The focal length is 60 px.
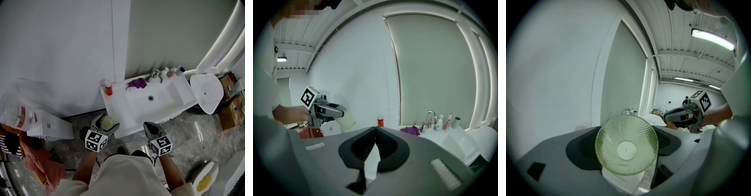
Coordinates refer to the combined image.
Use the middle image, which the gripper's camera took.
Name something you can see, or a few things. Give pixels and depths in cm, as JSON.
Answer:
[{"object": "cup", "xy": [344, 116], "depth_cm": 19.4}]

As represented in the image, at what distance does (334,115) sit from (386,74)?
0.554 m

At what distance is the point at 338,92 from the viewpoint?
894 millimetres

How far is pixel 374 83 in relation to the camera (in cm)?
62.7

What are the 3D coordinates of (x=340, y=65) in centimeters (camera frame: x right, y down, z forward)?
(-57.6, -53.1, 79.2)

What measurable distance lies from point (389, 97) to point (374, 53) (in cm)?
52.5

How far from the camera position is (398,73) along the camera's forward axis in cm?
66.4

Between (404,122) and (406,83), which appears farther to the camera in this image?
(404,122)

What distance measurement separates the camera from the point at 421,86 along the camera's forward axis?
1.941ft

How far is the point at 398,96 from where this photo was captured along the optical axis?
559 millimetres

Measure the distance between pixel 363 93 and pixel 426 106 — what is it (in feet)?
2.690

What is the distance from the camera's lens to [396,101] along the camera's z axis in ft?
1.863

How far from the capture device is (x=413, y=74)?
0.604m

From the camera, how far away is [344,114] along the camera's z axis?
19.5 centimetres

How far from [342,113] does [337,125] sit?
107.6 cm

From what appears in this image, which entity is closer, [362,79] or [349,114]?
[349,114]

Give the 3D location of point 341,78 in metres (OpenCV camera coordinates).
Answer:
(-0.547, -0.308, 0.819)

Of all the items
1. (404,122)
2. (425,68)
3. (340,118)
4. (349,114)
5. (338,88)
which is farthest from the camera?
(338,88)
